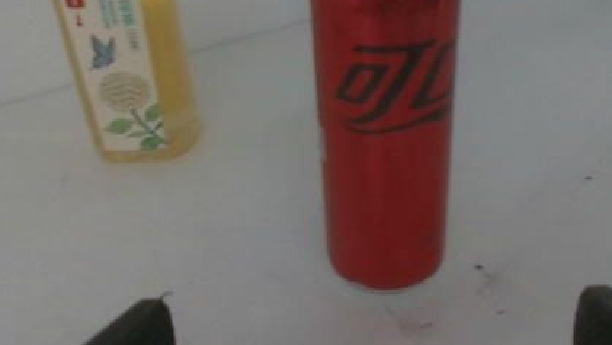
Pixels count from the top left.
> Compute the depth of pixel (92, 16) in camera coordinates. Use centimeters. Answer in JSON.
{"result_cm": 36.5}
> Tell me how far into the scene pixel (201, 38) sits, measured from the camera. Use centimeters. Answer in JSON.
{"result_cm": 59.4}
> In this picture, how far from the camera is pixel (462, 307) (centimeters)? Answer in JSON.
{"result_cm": 28.7}
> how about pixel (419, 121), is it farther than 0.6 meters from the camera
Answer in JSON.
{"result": false}
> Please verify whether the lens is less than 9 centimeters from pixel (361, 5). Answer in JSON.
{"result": false}
